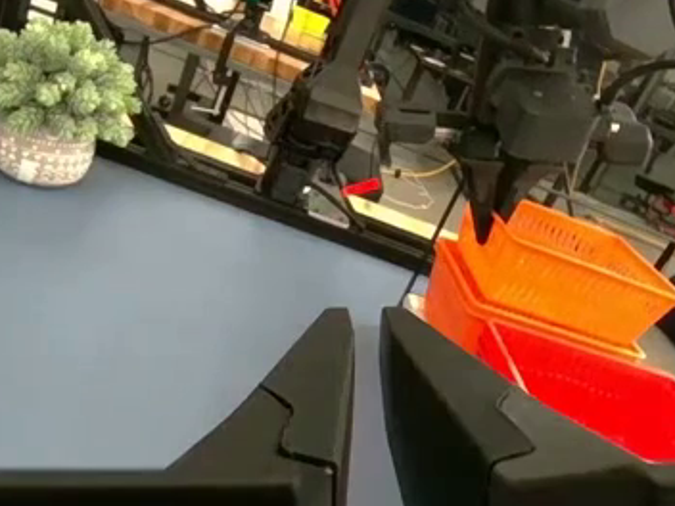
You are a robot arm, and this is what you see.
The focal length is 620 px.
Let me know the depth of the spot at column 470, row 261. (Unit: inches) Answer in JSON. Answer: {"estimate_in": 19.5}
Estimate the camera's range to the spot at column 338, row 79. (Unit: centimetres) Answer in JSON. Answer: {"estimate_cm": 64.7}
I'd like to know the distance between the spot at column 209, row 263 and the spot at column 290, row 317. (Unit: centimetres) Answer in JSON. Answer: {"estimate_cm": 9.0}
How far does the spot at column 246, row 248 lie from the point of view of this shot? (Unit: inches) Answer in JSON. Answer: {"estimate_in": 23.9}
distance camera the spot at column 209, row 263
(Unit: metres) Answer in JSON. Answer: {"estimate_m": 0.555}
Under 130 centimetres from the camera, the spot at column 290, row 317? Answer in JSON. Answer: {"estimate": true}
